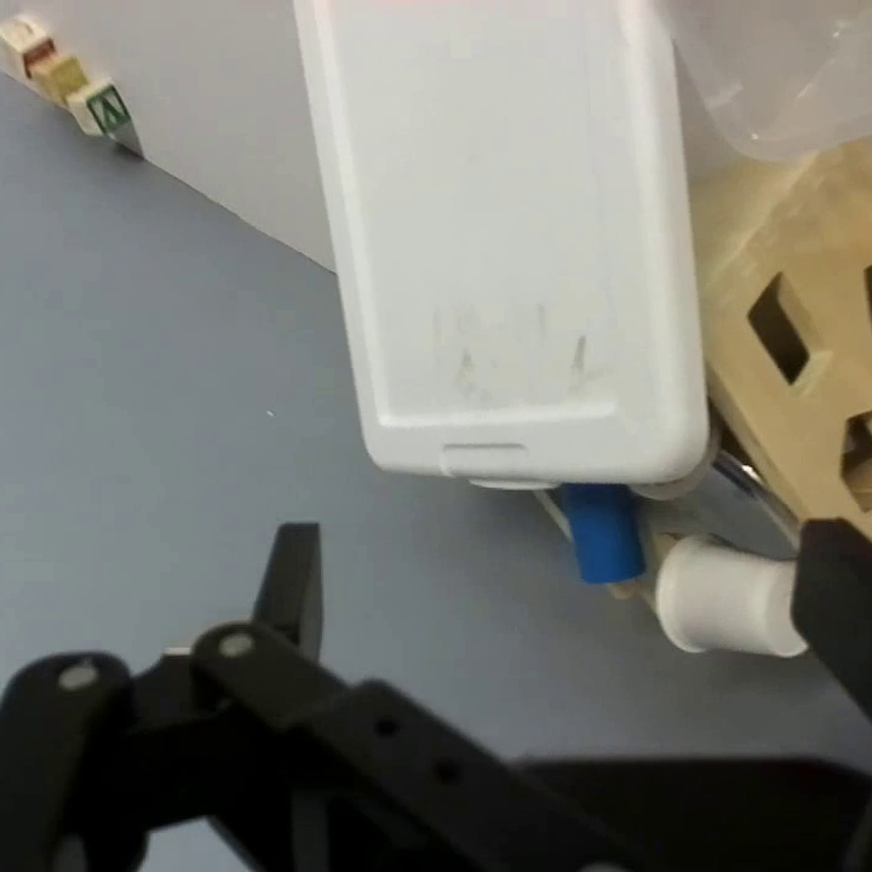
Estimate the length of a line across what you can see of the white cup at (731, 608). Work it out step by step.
Real size ≈ 3.9 cm
Opposite edges: (729, 650), (735, 550)
Size in the image = √((735 − 729)² + (650 − 550)²) = 100 px
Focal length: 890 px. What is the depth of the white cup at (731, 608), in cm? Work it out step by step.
Distance = focal length × real size ÷ size in the image = 890 × 3.9 ÷ 100 = 34.7 cm
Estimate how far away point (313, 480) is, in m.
0.632
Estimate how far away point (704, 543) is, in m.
0.361
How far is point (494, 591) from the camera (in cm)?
58.9
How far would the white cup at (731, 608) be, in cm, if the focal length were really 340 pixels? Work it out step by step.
Distance = focal length × real size ÷ size in the image = 340 × 3.9 ÷ 100 = 13.3 cm
